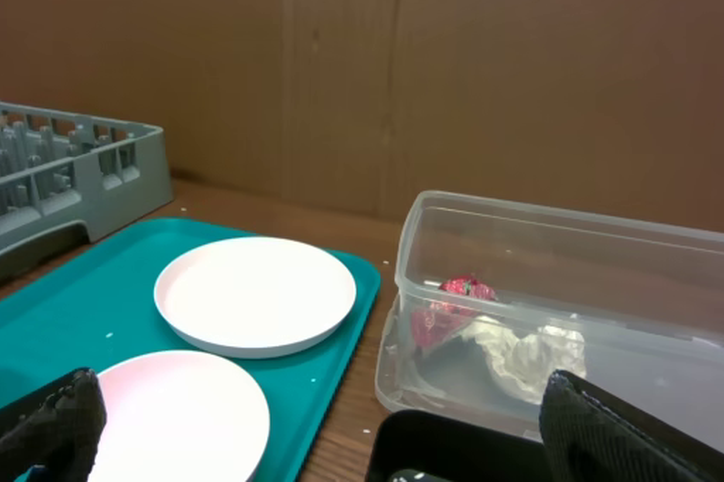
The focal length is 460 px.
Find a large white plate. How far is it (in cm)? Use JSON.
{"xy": [253, 293], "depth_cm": 44.4}
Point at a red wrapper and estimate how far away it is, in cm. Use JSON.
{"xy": [439, 321], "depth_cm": 30.2}
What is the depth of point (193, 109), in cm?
68.8
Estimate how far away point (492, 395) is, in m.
0.313
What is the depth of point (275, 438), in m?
0.301
